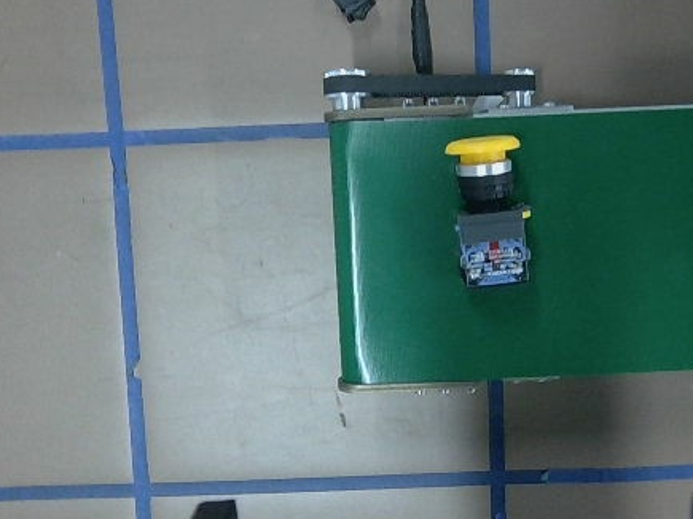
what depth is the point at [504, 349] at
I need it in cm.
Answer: Depth: 40.9 centimetres.
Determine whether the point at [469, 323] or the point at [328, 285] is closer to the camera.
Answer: Closer: the point at [469, 323]
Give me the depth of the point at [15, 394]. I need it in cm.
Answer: Roughly 51.5 centimetres from the viewpoint.
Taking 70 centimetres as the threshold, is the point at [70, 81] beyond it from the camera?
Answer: nope
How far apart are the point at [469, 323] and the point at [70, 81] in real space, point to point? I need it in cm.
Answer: About 29.7 centimetres, straight-line.
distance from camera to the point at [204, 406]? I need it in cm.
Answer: Somewhere near 50.5 centimetres.
